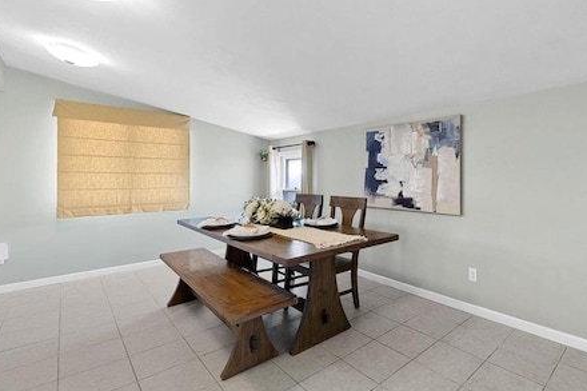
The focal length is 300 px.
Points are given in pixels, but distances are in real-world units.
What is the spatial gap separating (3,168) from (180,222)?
221 centimetres

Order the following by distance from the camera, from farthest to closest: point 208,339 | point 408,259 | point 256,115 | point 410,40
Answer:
point 256,115
point 408,259
point 208,339
point 410,40

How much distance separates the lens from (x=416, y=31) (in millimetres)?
1659

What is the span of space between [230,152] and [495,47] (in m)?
4.20

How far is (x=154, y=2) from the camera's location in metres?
1.97

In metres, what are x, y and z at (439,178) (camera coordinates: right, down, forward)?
(1.41, -0.17, 2.66)

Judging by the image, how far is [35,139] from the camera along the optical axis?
4.01m

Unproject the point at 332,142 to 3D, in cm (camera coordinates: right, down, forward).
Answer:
(58, -74, 398)

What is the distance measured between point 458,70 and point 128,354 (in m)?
3.10

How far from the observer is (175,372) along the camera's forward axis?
86.5 inches

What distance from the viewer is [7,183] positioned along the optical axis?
3938mm

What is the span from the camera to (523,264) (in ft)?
7.04

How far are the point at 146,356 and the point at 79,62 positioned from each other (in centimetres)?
264

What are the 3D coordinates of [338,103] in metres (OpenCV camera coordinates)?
(0.51, -0.98, 3.05)

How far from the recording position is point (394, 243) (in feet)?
10.7

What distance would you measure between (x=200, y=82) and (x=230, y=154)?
6.59ft

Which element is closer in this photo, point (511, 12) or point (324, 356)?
point (511, 12)

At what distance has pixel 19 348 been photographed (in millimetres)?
2714

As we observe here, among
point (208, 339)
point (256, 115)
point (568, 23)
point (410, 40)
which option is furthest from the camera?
point (256, 115)

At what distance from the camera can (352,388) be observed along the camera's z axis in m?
1.84

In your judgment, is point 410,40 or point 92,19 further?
point 92,19

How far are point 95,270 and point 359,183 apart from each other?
3.47 m

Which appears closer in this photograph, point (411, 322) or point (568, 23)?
point (568, 23)
